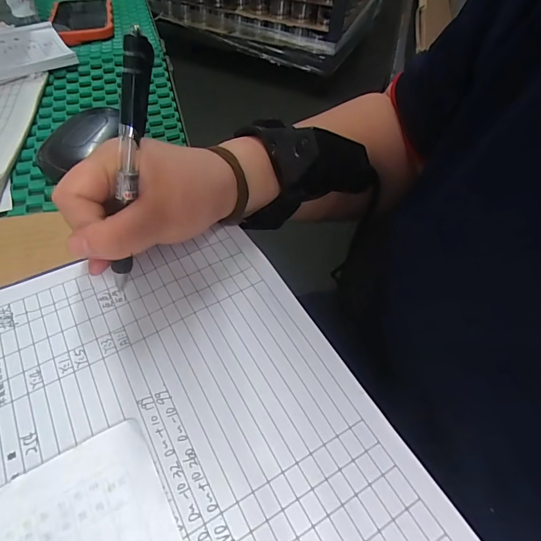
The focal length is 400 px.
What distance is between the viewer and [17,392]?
0.192 m

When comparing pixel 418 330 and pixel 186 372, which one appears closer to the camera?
pixel 186 372

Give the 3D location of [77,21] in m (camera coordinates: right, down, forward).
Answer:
(-0.295, -0.380, 0.525)

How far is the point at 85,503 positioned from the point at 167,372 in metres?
0.063

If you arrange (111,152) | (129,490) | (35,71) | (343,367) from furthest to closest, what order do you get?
1. (35,71)
2. (343,367)
3. (111,152)
4. (129,490)

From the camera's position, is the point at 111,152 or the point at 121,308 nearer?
the point at 111,152

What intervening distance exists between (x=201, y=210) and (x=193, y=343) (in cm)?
7.5

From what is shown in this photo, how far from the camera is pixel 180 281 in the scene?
9.35 inches

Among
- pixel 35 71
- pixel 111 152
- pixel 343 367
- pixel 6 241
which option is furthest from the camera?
pixel 35 71

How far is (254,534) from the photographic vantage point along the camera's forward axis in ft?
0.581

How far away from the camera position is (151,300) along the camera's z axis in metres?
0.229

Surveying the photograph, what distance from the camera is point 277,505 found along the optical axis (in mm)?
184

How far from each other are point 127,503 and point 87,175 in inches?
5.87

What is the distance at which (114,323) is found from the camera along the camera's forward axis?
0.219 m

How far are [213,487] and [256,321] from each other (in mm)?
81

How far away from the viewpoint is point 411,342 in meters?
0.258

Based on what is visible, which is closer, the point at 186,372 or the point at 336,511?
the point at 336,511

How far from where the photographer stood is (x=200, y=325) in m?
0.223

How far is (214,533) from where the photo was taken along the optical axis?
17.5cm

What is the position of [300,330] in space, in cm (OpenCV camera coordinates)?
(1.4, 3.1, 22.9)

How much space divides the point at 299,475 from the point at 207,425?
4.5 cm

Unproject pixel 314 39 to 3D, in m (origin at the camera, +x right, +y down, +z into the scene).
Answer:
(0.216, -1.181, 1.937)

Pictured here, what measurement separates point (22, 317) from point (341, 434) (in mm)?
179
